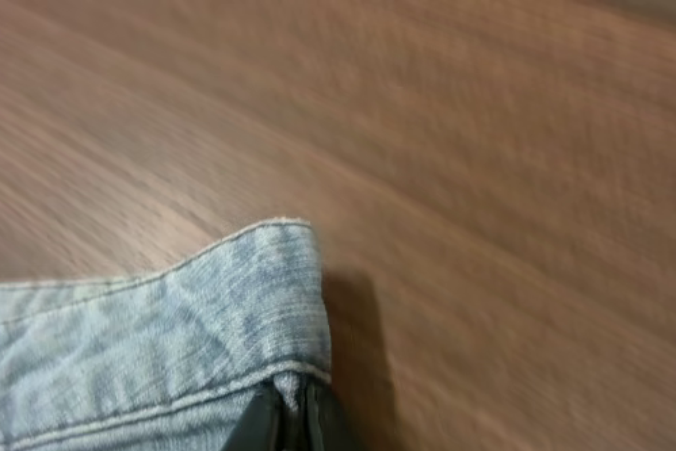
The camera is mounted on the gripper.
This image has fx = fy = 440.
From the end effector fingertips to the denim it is 8.2 centimetres.
